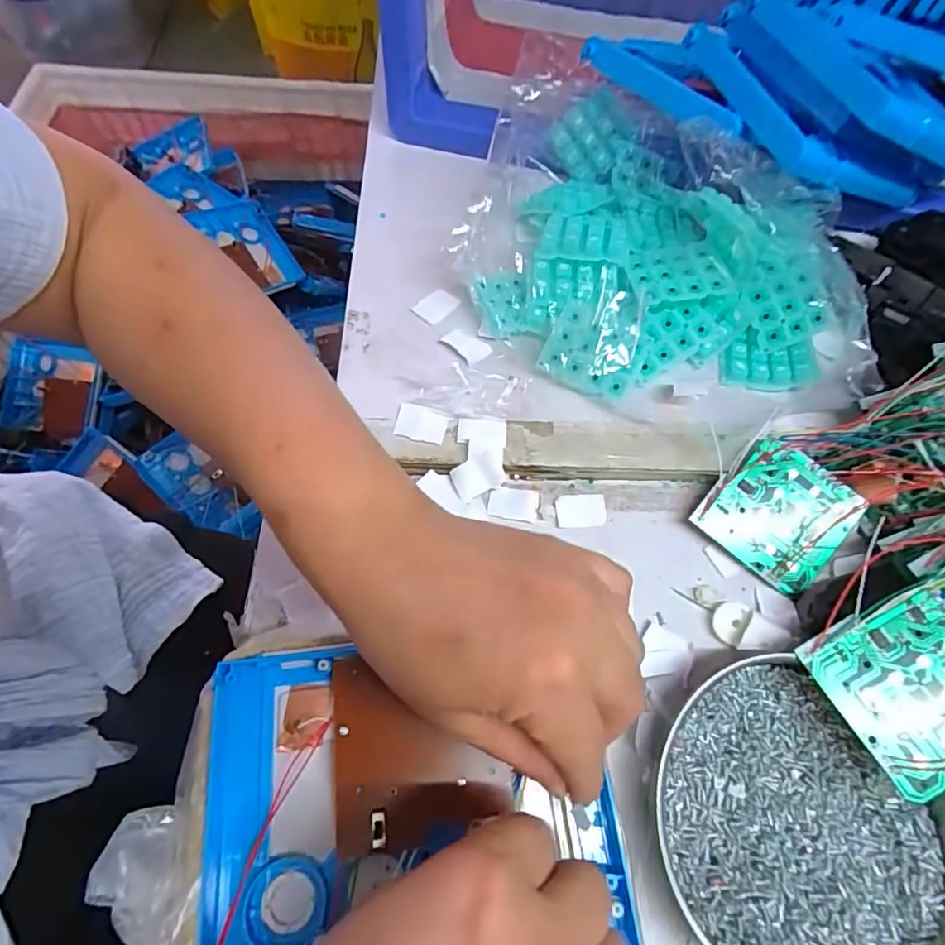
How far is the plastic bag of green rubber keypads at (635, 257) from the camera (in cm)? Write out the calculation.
Edges: (453, 271), (851, 271)
Physical size ≈ 26.6 cm
Size in the image = 851 - 453 = 398 px
Focal length ≈ 550 px
Distance from the camera = focal length · physical size / size in the image = 550 · 26.6 / 398 = 36.8 cm
